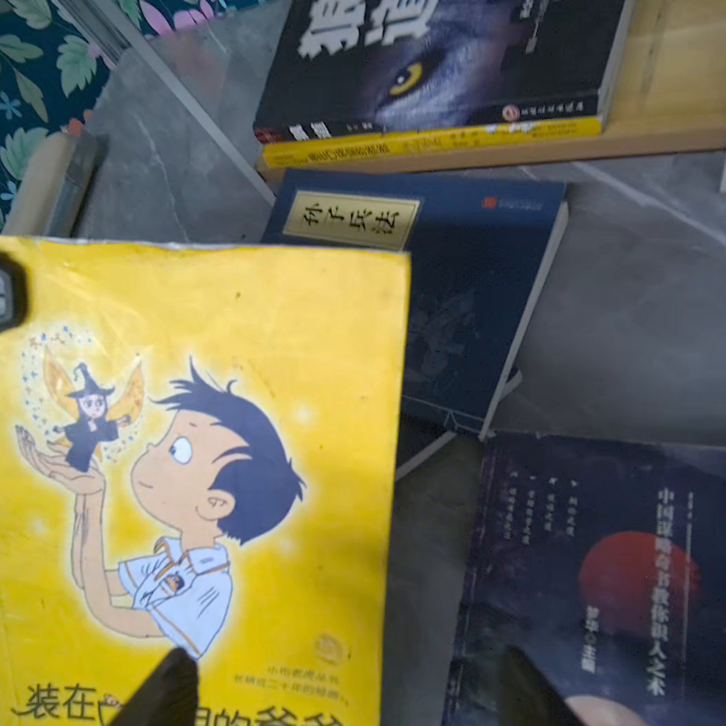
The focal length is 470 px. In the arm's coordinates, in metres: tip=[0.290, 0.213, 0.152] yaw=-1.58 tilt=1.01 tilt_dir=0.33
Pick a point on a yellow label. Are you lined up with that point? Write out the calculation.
Yellow label: pixel (347, 218)
Spot straight below the gripper: (479, 658)
Offset right in the picture ~ -0.044 m
Offset up in the picture ~ 0.232 m
Picture right, in the arm's axes = (cos(yaw), sin(yaw)) = (cos(-1.58), sin(-1.58)) = (-0.009, -1.000)
Picture up, in the arm's axes = (-sin(yaw), cos(yaw)) = (1.000, -0.009)
Move = offset right * picture right + offset up * picture up = -0.044 * (-0.009, -1.000) + 0.232 * (1.000, -0.009) = (0.232, 0.042) m
Goal = tip + move = (0.290, 0.213) + (0.232, 0.042) = (0.522, 0.255) m
Distance to move = sqrt(0.232**2 + 0.042**2) = 0.236 m
Lined up (within 0.02 m)? 0.236 >= 0.02, so no
